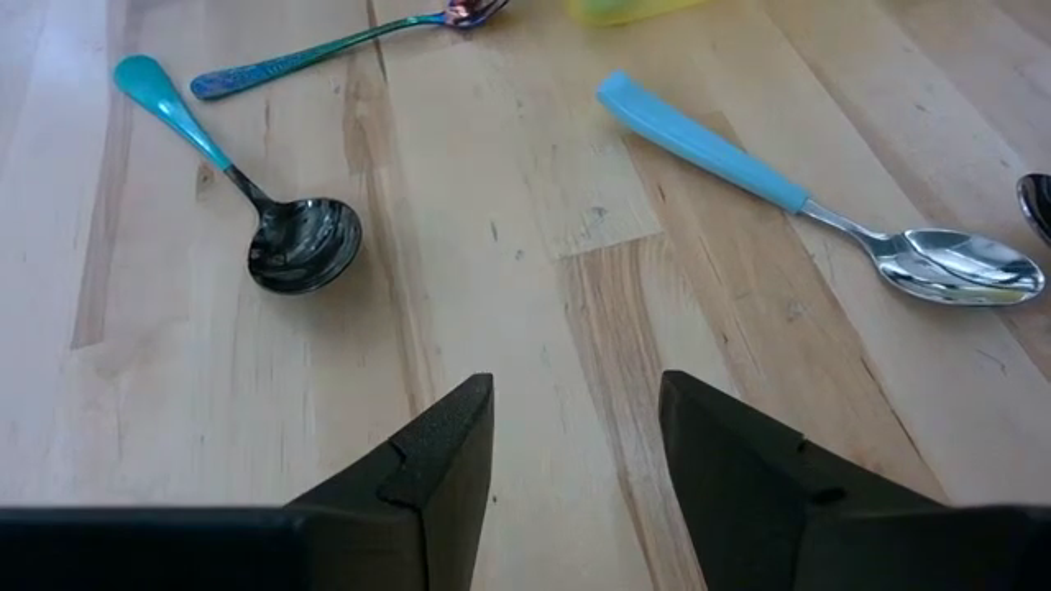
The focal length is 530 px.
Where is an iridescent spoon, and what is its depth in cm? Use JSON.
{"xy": [232, 76], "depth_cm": 24.7}
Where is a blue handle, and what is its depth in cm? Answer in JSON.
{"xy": [636, 107], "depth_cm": 20.2}
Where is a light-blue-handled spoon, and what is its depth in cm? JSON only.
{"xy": [950, 268], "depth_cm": 16.1}
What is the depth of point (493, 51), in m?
0.245
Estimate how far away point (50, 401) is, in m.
0.181
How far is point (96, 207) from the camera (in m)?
0.221
